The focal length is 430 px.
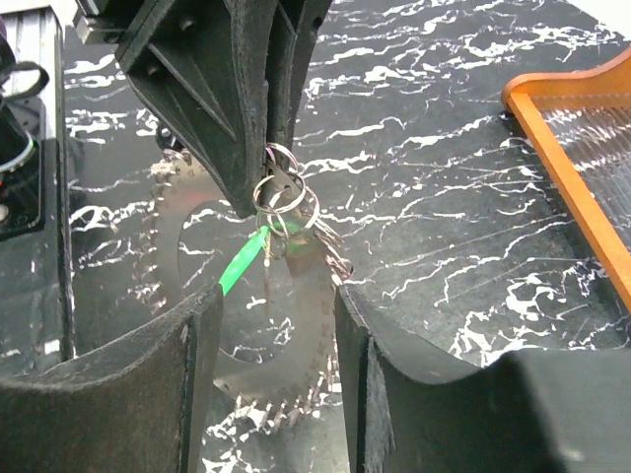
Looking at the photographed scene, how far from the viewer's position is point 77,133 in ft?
1.418

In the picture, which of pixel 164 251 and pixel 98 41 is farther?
pixel 164 251

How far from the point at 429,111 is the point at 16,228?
16.26 inches

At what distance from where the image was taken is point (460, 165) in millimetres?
416

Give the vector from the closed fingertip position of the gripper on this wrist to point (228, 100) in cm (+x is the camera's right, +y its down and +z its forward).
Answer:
(-2.1, -7.3, 1.9)

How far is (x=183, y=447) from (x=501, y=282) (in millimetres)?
298

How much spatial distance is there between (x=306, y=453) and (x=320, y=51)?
1.505ft

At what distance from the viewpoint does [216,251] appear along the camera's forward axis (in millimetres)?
345

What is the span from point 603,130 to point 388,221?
0.267 m

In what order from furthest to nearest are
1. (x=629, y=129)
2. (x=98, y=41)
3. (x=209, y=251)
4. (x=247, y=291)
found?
(x=629, y=129), (x=209, y=251), (x=247, y=291), (x=98, y=41)

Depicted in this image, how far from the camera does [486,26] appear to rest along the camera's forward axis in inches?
23.09

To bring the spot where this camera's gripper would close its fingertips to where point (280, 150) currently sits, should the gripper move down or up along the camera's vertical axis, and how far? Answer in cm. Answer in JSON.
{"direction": "up", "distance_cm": 5.5}

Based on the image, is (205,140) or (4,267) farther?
(4,267)

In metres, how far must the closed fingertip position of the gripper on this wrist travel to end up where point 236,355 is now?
0.162

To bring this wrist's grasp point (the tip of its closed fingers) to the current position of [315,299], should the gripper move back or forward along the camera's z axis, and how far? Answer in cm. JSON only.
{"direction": "forward", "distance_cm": 3.4}

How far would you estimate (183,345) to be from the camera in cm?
9.5

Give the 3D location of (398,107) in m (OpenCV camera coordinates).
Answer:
(0.090, -0.140, 0.469)

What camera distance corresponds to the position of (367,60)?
52.6 cm

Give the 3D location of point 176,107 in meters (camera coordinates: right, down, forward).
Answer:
(-0.060, -0.056, 0.183)

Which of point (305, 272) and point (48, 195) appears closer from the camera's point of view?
point (305, 272)

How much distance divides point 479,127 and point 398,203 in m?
0.146

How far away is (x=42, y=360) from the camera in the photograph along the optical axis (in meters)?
0.287

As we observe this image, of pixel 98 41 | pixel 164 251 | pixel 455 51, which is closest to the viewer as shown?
pixel 98 41

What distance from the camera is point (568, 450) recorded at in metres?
0.030

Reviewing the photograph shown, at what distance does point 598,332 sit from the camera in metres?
0.311

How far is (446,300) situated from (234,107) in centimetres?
22.5

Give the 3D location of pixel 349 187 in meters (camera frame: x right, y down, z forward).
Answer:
(0.031, -0.045, 0.393)
